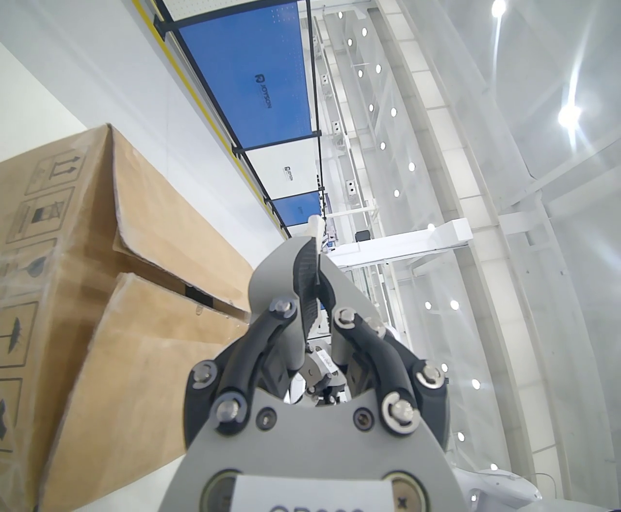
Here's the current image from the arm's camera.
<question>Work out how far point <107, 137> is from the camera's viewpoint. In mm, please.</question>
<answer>Approximately 159 millimeters</answer>
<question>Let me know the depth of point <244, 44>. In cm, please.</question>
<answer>Approximately 181.1 centimeters</answer>
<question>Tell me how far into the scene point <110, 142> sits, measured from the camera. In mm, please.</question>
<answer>Approximately 161 millimeters</answer>
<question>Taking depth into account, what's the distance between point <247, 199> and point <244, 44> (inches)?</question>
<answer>Approximately 66.3 inches</answer>
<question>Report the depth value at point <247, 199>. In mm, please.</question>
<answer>Approximately 3148 millimeters</answer>
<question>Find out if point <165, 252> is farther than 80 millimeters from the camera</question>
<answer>Yes</answer>
